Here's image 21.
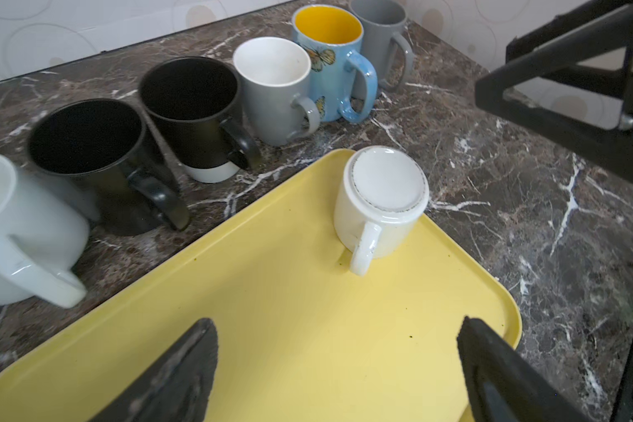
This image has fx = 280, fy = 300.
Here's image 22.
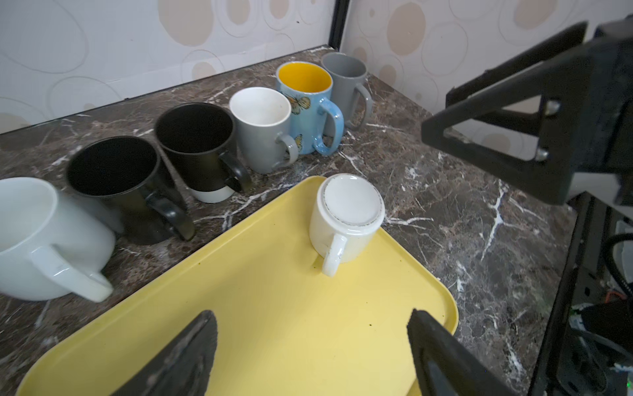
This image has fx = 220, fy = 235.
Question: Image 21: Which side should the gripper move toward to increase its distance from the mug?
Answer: right

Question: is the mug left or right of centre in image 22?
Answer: left

